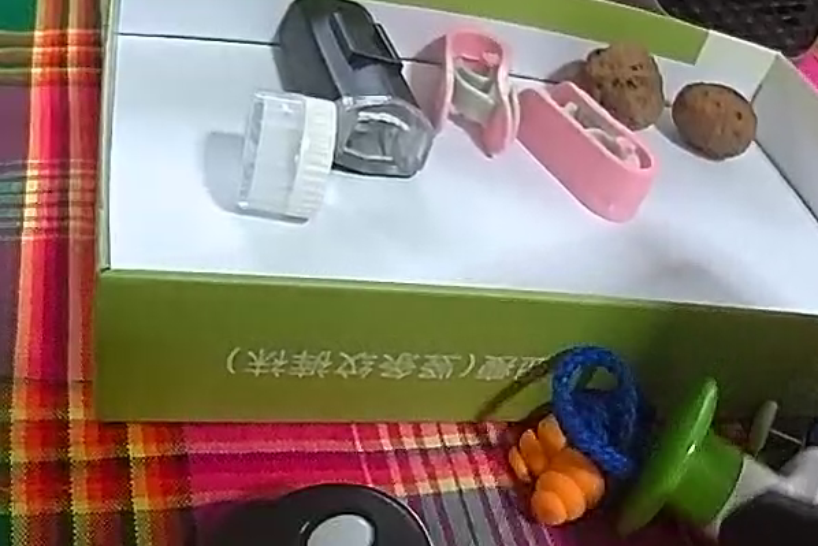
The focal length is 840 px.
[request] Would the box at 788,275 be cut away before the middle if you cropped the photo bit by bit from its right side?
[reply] yes
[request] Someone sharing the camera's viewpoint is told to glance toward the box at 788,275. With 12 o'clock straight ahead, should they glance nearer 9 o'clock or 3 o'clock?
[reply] 3 o'clock
